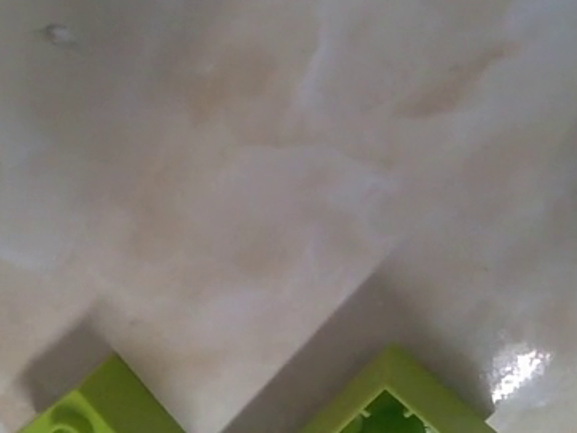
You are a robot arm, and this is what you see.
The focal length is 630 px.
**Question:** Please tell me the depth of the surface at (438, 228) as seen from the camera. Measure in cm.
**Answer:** 12.8

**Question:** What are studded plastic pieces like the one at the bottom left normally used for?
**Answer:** They are normally clicked together with others to build things in play.

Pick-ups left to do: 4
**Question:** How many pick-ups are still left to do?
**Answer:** 4 pick-ups

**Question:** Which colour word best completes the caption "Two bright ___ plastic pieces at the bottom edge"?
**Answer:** Green

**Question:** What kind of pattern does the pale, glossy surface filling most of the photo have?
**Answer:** Marbled, with soft veins

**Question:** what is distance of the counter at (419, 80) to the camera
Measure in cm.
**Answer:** 12.3

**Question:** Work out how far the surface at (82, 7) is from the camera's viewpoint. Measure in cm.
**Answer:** 13.3

